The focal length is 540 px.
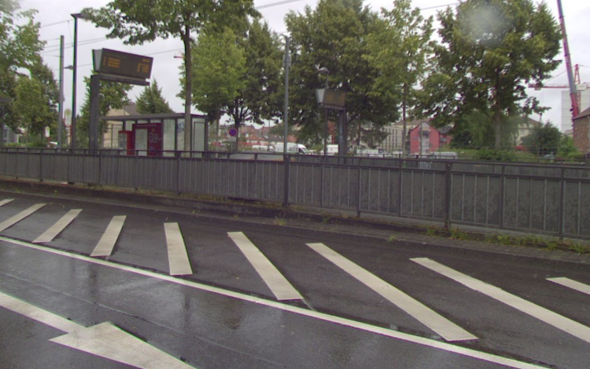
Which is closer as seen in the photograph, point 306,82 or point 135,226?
point 135,226

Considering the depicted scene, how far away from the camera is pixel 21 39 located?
16.8 m

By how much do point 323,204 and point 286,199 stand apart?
770mm

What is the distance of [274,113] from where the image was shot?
40.0m

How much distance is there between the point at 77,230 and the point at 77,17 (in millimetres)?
5489

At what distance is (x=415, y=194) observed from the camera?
810cm

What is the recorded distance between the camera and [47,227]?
9323 mm

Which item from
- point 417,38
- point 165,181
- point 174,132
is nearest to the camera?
point 165,181

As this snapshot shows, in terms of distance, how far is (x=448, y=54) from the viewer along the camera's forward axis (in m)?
32.2

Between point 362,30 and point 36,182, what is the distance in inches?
915

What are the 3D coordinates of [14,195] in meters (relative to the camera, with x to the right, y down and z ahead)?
(-7.57, 0.30, 13.95)

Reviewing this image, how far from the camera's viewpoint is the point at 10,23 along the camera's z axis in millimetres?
17703

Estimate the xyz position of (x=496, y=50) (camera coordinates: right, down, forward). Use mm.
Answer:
(10336, -6736, 28061)

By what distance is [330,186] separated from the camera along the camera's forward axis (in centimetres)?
891

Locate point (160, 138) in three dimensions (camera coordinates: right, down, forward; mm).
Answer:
(-7663, -2554, 29879)

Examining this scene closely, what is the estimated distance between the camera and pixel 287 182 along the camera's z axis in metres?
9.42

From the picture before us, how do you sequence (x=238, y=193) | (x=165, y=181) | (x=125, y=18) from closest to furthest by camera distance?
(x=238, y=193) → (x=165, y=181) → (x=125, y=18)

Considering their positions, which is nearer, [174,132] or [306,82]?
[174,132]

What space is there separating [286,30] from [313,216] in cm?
2808

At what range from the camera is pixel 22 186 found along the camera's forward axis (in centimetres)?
1467

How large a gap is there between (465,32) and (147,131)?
18.4m

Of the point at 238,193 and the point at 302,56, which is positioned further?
the point at 302,56

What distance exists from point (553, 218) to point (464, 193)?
110 centimetres
